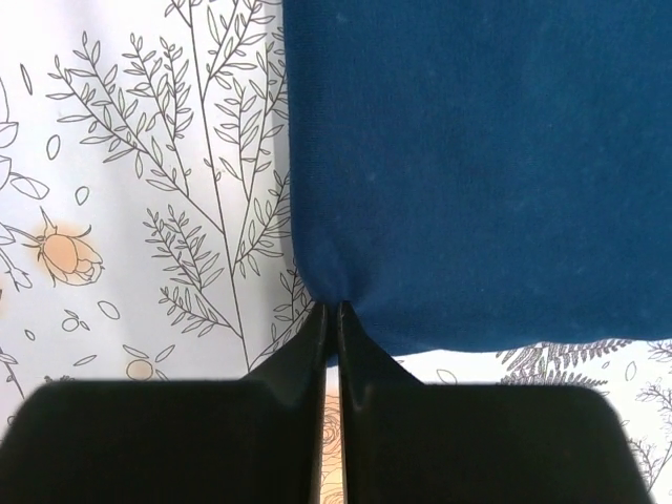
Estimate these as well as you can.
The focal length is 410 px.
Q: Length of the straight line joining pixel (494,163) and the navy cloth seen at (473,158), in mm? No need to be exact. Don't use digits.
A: Eight millimetres
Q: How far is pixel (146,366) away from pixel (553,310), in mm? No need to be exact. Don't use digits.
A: One hundred fifty-six millimetres
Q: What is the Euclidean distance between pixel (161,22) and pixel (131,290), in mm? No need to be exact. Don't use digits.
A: Eighty-four millimetres
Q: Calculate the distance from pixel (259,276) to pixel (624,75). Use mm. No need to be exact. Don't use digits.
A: One hundred thirty-eight millimetres
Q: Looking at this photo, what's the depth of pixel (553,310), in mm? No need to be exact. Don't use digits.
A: One hundred sixty-one millimetres
